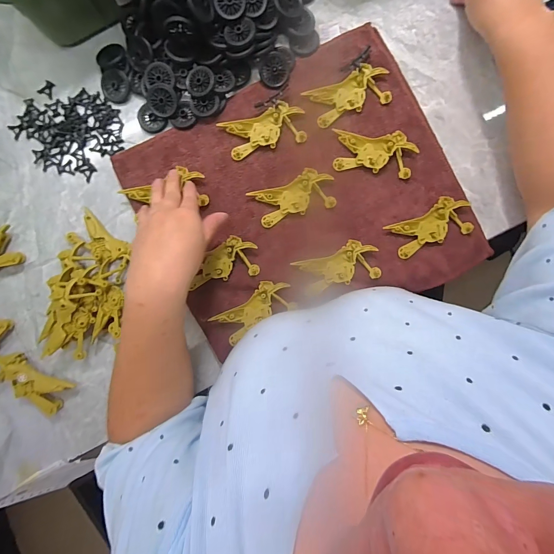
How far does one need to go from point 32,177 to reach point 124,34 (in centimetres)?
22.1

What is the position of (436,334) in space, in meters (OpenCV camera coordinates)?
(0.143, 0.052, 0.274)

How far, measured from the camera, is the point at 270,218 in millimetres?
395

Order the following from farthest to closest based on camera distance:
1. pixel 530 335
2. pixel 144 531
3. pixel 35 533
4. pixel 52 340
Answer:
pixel 35 533 → pixel 52 340 → pixel 530 335 → pixel 144 531

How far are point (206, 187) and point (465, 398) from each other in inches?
13.82

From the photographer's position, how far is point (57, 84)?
404 millimetres

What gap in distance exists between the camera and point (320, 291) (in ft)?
1.249

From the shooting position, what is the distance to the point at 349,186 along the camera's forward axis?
39.4cm

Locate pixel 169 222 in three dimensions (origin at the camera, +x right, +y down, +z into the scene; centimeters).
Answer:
(-10.5, -5.4, 30.0)

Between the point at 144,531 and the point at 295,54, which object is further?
the point at 295,54

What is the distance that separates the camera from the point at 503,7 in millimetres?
321

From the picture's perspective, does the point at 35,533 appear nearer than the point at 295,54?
No

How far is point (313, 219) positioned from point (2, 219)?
1.345ft

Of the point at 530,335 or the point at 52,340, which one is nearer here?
the point at 530,335

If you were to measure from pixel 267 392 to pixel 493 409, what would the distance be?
0.166m

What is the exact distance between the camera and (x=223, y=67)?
38.7 cm

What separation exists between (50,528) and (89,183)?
1668 millimetres

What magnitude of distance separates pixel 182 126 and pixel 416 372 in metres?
0.390

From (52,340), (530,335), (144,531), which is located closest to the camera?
(144,531)

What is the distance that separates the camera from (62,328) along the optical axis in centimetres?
37.0

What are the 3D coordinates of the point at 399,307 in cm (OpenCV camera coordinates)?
(12.8, 3.1, 31.9)

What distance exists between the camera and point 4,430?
39.7 cm

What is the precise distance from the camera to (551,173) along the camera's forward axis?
1.061 feet
